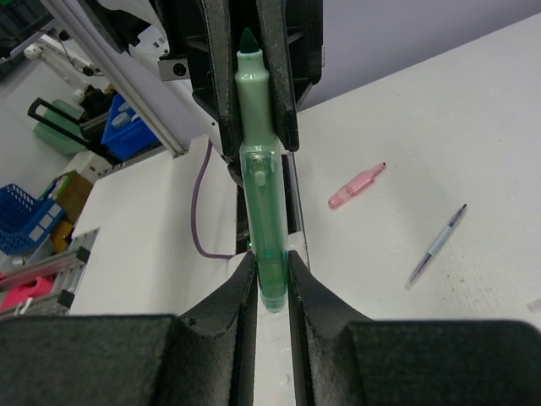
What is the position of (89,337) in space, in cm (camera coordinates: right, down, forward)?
(-1.9, 1.3, 3.3)

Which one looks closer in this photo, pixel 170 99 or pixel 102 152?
pixel 170 99

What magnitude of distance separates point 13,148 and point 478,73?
9.417ft

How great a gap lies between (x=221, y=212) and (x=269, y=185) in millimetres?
561

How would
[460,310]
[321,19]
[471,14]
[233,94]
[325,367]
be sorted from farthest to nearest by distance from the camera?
1. [471,14]
2. [460,310]
3. [321,19]
4. [233,94]
5. [325,367]

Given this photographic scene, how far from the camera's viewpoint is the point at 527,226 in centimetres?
40.6

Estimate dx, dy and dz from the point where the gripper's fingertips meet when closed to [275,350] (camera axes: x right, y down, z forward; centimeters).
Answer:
(0.0, 17.0, 28.8)

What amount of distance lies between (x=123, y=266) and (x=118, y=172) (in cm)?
37.1

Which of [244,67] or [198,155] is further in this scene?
[198,155]

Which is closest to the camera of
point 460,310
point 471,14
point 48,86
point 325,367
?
point 325,367

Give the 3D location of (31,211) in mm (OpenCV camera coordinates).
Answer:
(-1622, 24, 2170)

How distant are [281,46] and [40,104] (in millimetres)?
2182

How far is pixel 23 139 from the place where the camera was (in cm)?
244.7

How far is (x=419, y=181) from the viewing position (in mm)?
512

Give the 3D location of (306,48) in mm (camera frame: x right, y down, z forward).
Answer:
(13, -71, 147)

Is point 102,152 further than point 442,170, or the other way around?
point 102,152

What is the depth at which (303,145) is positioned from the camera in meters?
0.685

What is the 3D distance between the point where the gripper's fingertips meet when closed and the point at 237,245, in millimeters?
443

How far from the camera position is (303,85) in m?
0.148

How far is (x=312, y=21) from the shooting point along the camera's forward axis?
0.145 m

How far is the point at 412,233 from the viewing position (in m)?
0.464

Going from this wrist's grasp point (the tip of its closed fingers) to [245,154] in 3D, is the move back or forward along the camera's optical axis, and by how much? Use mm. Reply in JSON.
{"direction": "back", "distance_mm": 52}

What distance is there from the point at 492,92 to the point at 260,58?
2.033 ft

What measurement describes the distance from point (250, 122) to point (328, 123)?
24.93 inches

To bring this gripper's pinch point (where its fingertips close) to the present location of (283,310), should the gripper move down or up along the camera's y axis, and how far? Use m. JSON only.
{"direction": "down", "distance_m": 0.127}

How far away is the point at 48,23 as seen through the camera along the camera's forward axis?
33.41 inches

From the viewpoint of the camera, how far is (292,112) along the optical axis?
8.7 centimetres
